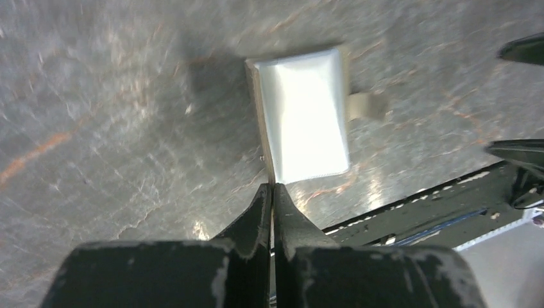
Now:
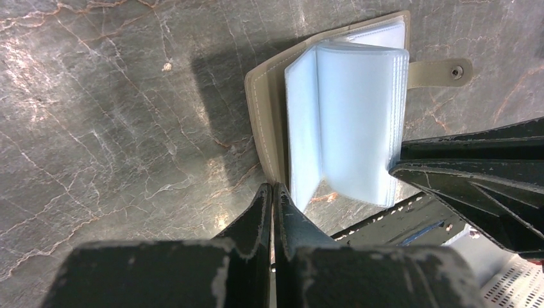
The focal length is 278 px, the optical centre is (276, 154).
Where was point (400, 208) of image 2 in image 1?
[424, 197]
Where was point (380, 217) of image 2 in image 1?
[399, 205]
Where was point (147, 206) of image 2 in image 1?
[188, 199]
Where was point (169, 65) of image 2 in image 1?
[189, 109]
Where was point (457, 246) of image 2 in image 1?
[513, 235]
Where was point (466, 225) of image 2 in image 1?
[525, 212]
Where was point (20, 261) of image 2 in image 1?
[121, 230]
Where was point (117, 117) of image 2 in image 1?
[162, 145]
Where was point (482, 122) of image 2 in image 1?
[530, 106]
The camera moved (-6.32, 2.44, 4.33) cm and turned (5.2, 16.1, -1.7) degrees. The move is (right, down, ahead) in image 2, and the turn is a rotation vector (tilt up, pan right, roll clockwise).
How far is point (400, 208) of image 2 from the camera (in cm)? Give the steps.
Same point in image 1: (424, 197)
Lens distortion: small
Without the rotation = (424, 197) rotated by (-5.2, -16.1, 1.7) degrees = (335, 221)
Parallax in x = 335 - 400 = -65 px
Pixels from centre = 335 - 276 = 59 px
Depth = (focal length × move right - pixels from centre × move ahead) / parallax = (278 × (-6.32) - 59 × 4.33) / (-65) = (-1756.96 - 255.47) / (-65) = -2012.43 / (-65) = 31.0 cm
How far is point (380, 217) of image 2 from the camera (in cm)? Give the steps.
Same point in image 1: (399, 205)
Lens distortion: small
Without the rotation = (399, 205) rotated by (-5.2, -16.1, 1.7) degrees = (314, 229)
Parallax in x = 314 - 380 = -66 px
Pixels from centre = 314 - 276 = 38 px
Depth = (focal length × move right - pixels from centre × move ahead) / parallax = (278 × (-6.32) - 38 × 4.33) / (-66) = (-1756.96 - 164.54) / (-66) = -1921.5 / (-66) = 29.1 cm
